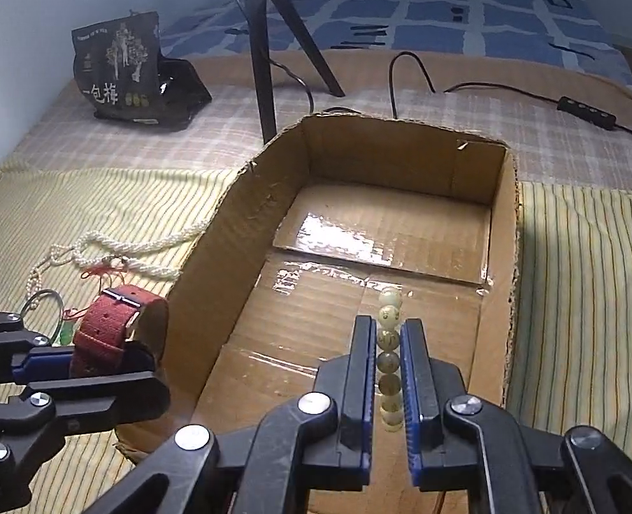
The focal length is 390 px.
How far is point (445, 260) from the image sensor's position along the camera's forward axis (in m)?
0.260

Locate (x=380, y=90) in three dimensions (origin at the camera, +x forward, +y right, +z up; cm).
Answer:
(41.7, 7.0, 19.1)

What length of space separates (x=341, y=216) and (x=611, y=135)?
304 mm

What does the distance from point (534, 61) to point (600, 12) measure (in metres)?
1.201

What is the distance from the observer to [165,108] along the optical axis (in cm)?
41.9

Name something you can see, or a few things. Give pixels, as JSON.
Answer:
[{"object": "cream beaded bracelet", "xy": [388, 355]}]

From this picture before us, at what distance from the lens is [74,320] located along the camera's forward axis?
11.73 inches

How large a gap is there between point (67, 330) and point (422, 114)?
401 millimetres

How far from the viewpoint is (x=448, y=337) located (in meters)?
0.230

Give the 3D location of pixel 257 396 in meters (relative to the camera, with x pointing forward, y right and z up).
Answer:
(0.231, -0.038, -0.086)

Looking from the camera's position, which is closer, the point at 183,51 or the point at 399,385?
the point at 399,385

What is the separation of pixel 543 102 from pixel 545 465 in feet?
1.388

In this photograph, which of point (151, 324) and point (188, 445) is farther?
point (151, 324)

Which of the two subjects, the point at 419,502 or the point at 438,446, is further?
the point at 419,502

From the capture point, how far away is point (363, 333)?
112 mm

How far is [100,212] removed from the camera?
1.231 ft

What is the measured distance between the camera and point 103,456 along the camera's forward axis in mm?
225

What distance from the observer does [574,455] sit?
58 millimetres
